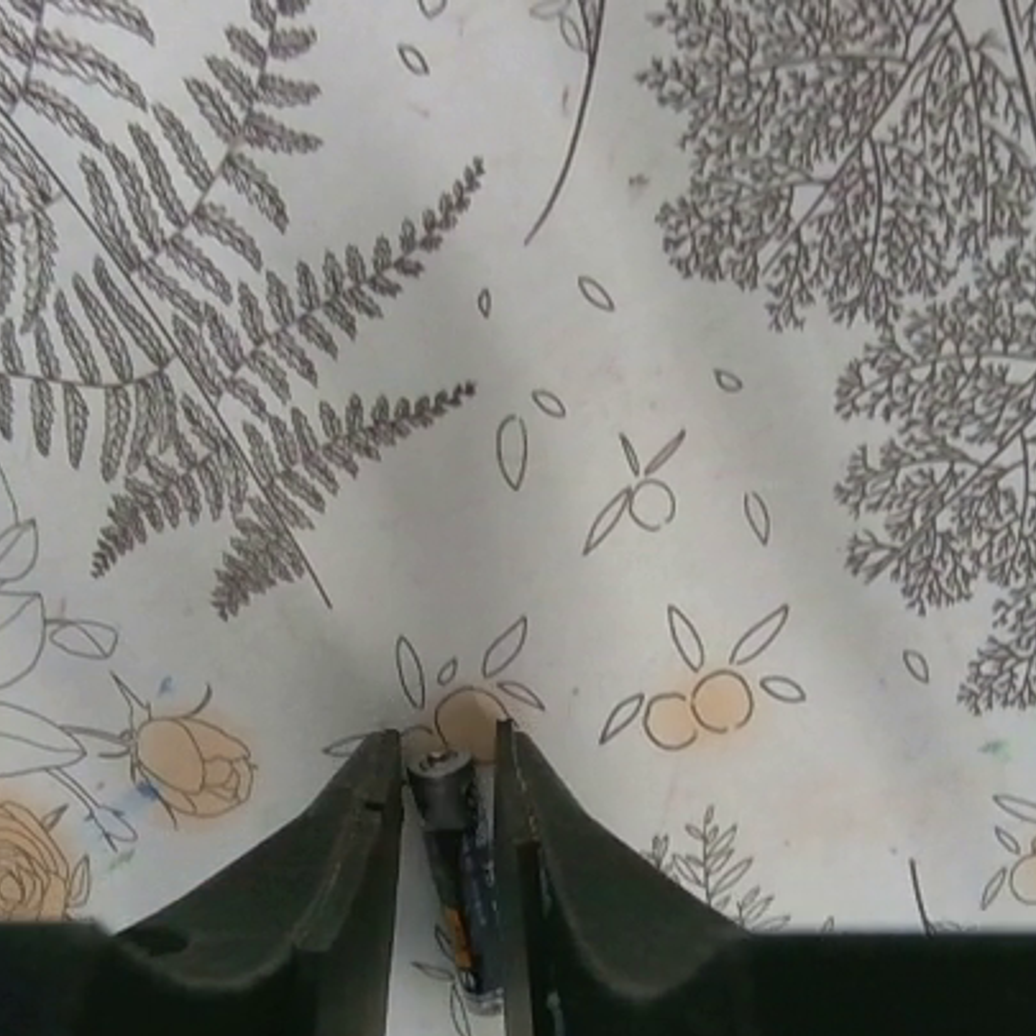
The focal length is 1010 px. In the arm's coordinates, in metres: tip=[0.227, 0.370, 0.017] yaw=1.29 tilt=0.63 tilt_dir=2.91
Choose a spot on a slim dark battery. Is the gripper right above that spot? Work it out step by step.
Slim dark battery: pixel (456, 858)
Where the gripper would land: (447, 749)
Gap right in the picture ≈ 0.002 m
Gap up in the picture ≈ -0.017 m
Picture right, in the arm's axes = (cos(yaw), sin(yaw)) = (cos(1.29), sin(1.29)) = (0.277, 0.961)
Picture up, in the arm's axes = (-sin(yaw), cos(yaw)) = (-0.961, 0.277)
Move = gap right × picture right + gap up × picture up = 0.002 × (0.277, 0.961) + (-0.017) × (-0.961, 0.277) = (0.017, -0.003) m
Target = tip + move = (0.227, 0.370) + (0.017, -0.003) = (0.244, 0.367) m
Length of the move = √(0.017² + (-0.003)²) = 0.017 m
Lined up (within 0.02 m)? 0.017 < 0.02, so yes
